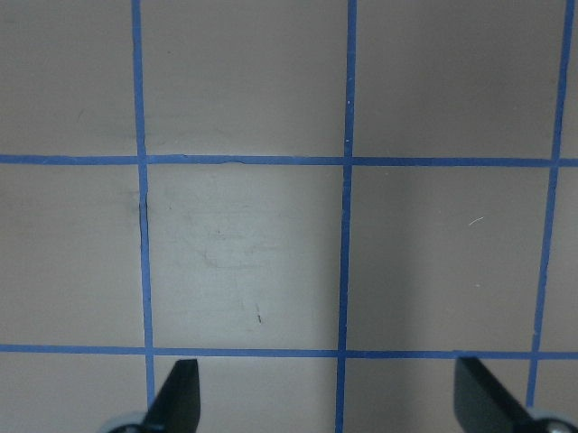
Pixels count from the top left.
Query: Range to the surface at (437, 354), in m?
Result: ~0.52 metres
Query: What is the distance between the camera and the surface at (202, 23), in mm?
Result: ~465 millimetres
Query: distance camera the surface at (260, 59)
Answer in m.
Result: ~0.47 metres
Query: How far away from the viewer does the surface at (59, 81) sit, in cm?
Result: ~47 centimetres
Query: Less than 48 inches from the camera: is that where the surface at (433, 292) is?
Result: Yes
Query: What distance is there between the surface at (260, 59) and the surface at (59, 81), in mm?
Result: ~231 millimetres
